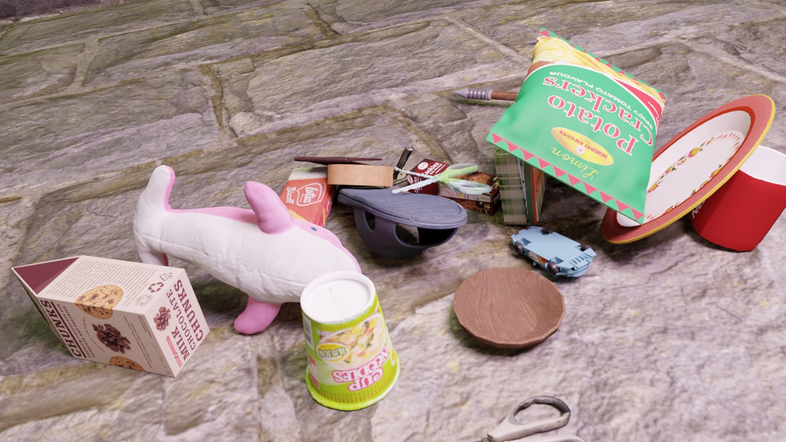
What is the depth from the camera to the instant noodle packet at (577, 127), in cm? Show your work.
Edges: (487, 135), (644, 220)
True size across the line of sight ≈ 22.0 cm
Apparent size = √((644 - 487)² + (220 - 135)²) = 179 px
Focal length ≈ 560 px
Depth = focal length · true size / apparent size = 560 · 22.0 / 179 = 68.8 cm
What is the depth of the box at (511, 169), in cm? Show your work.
Edges: (508, 91), (529, 225)
True size across the line of sight ≈ 19.0 cm
Apparent size = √((529 - 508)² + (225 - 91)²) = 136 px
Depth = focal length · true size / apparent size = 560 · 19.0 / 136 = 78.2 cm
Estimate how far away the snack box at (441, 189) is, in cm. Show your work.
Edges: (406, 176), (500, 202)
True size across the line of sight ≈ 14.3 cm
Apparent size = √((500 - 406)² + (202 - 176)²) = 98 px
Depth = focal length · true size / apparent size = 560 · 14.3 / 98 = 81.7 cm
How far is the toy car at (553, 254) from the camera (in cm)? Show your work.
Edges: (511, 235), (588, 267)
True size across the line of sight ≈ 10.0 cm
Apparent size = √((588 - 511)² + (267 - 235)²) = 83 px
Depth = focal length · true size / apparent size = 560 · 10.0 / 83 = 67.5 cm
